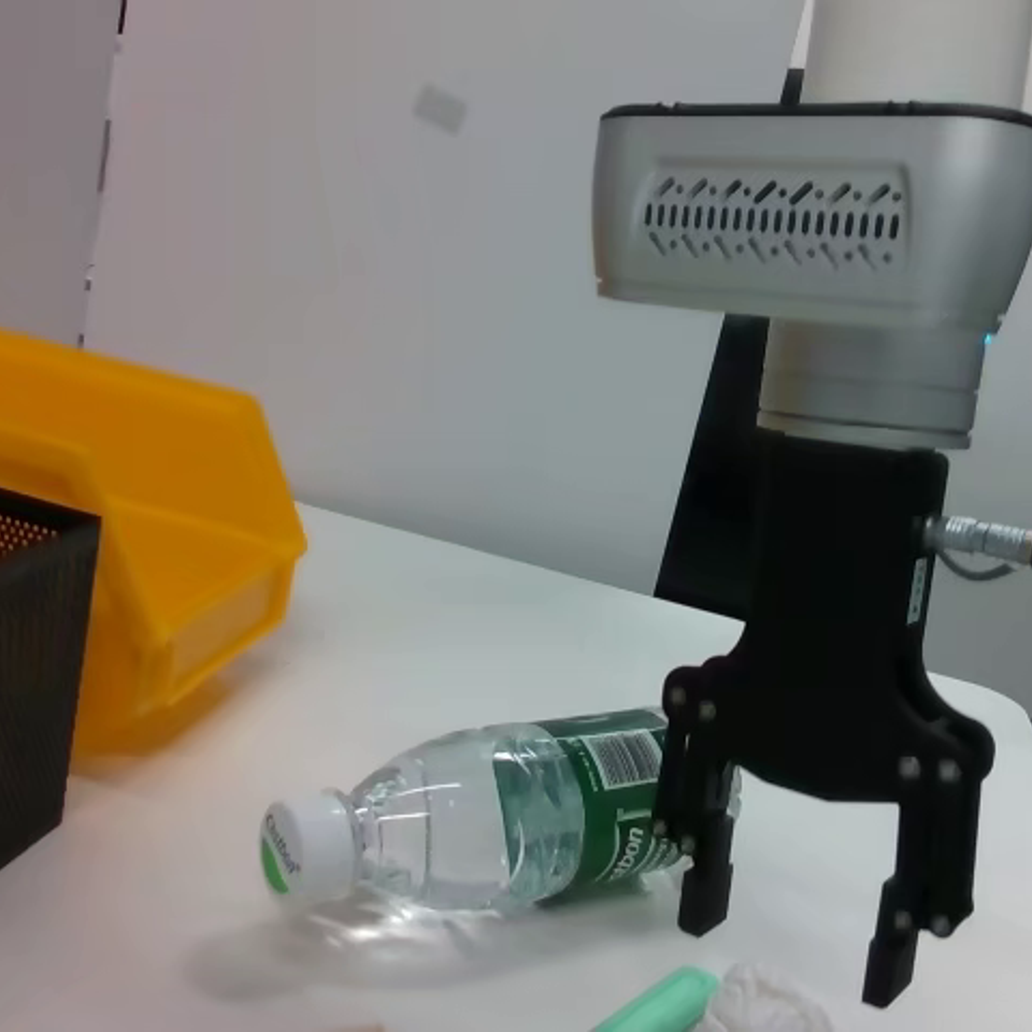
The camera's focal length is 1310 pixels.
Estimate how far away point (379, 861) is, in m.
0.397
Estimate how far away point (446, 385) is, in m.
0.837
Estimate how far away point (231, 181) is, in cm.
81.0
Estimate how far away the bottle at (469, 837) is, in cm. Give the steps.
Actual size ~ 5.7 cm
Endpoints: (452, 733), (482, 912)
Apparent size = sqrt((482 - 452)**2 + (912 - 733)**2) = 181 px
Distance = focal length * actual size / apparent size = 1310 * 5.7 / 181 = 41.3 cm
